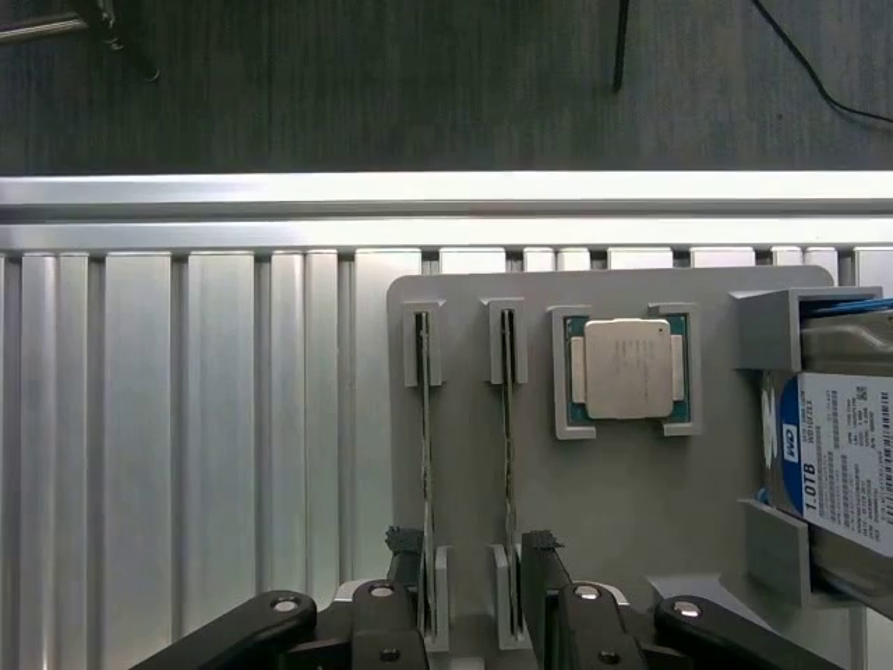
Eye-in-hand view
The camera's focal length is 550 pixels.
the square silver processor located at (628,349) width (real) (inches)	1.5
